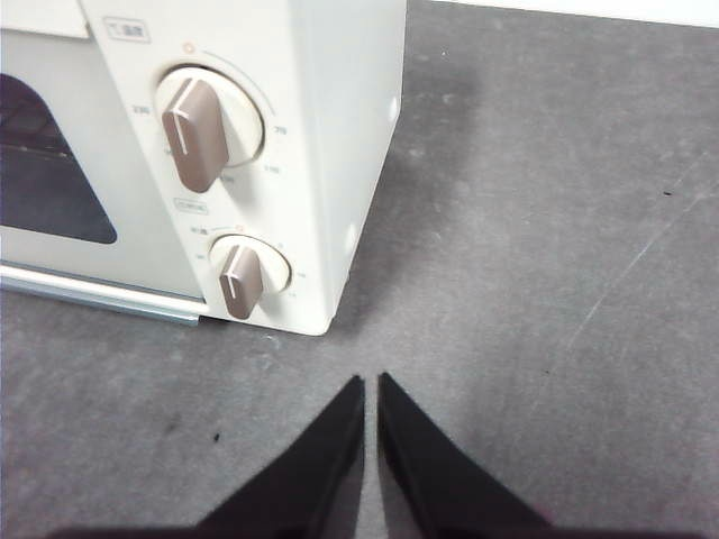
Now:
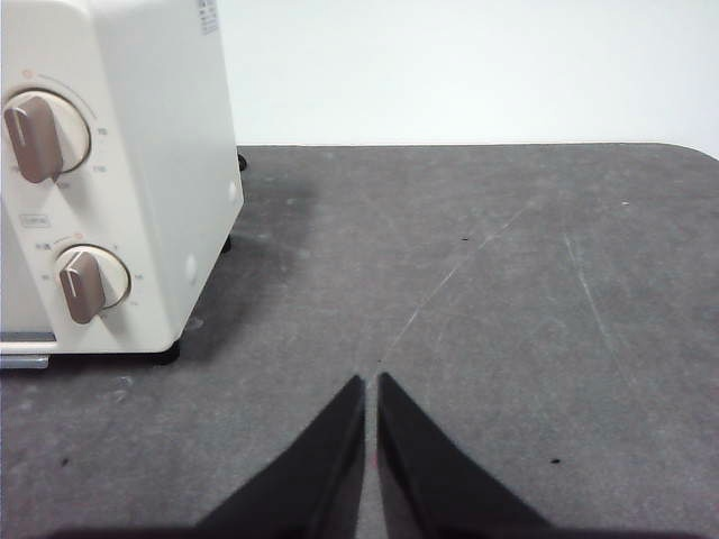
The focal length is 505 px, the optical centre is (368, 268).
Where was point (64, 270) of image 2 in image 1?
[225, 273]
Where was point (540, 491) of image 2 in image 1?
out of view
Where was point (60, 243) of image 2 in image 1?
[218, 230]
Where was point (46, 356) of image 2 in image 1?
[196, 316]
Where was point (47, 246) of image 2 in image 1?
[204, 231]
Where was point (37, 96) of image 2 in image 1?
[201, 79]
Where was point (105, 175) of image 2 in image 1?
[278, 177]
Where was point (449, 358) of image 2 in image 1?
[634, 385]
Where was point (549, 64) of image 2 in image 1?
out of view
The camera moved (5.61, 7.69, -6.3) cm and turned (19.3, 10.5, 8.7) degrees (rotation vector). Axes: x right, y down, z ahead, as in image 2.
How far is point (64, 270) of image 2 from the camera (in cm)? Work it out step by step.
In image 1: (225, 273)
Lens distortion: small
With the camera's turn undone = (225, 273) rotated by (-19.3, -10.5, -8.7) degrees = (120, 491)
Disparity in y = 491 - 270 = 221 px
Pixels from centre = 491 - 268 = 223 px
Depth = (focal length * move down - pixels from centre * move ahead) / disparity = (505 * 7.69 - 223 * (-6.3)) / 221 = (3883.45 - (-1404.9)) / 221 = 5288.35 / 221 = 23.9 cm
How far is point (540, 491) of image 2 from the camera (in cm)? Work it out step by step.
In image 1: out of view, so can't triangulate
Depth: about 24.4 cm
